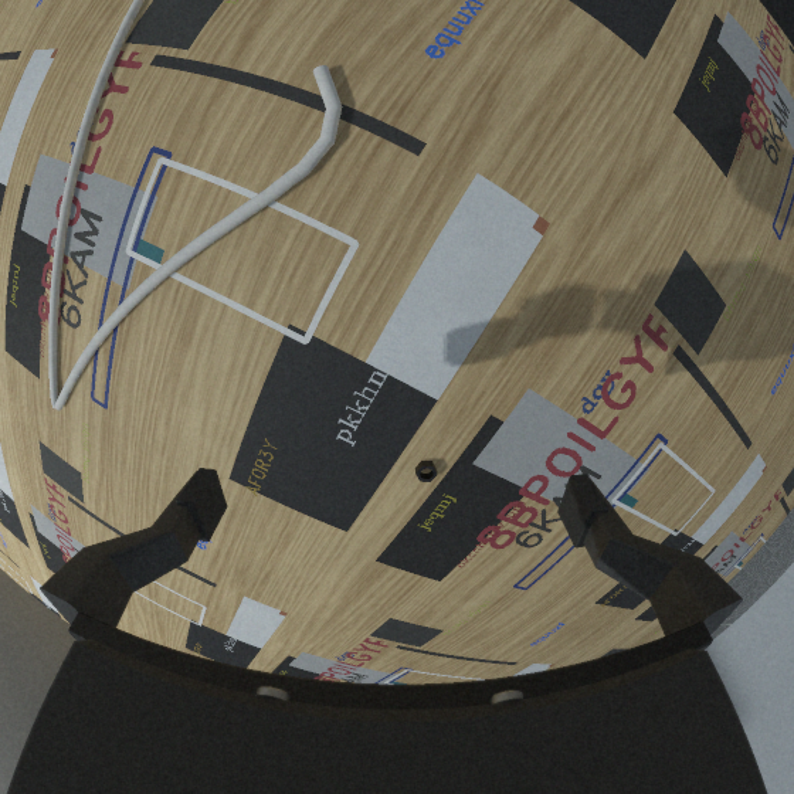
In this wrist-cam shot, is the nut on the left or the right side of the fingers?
Right, as far as I can tell.

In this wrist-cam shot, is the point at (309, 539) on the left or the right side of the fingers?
Left, as far as I can tell.

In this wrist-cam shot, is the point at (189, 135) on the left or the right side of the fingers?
Left, as far as I can tell.

